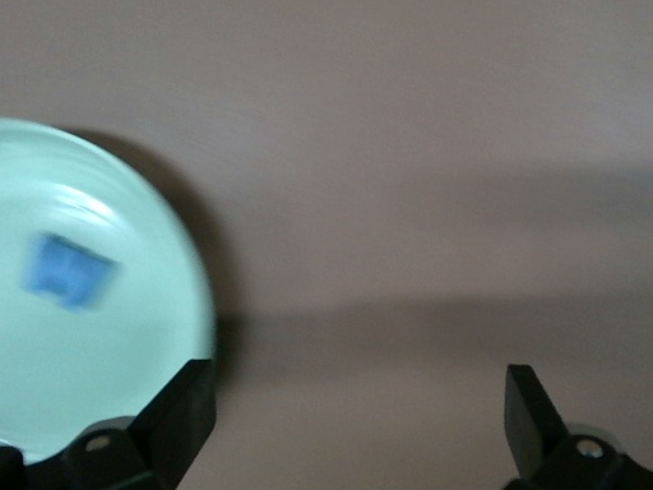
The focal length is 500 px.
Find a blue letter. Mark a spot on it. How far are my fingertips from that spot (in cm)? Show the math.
Where the fingertips would meet: at (360, 387), depth ≈ 16.4 cm
Blue letter: at (70, 272), depth ≈ 25.5 cm
Ahead = object depth − fingertip depth = 25.5 − 16.4 = 9.1 cm
Right of the fingertips ≈ -15.6 cm
Down from the fingertips ≈ -2.5 cm
Straight-line distance = √(ahead² + right² + down²) = √(9.1² + (-15.6)² + (-2.5)²) = 18.2 cm
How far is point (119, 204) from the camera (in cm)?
25.4
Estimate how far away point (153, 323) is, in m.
0.260
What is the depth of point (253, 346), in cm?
26.6
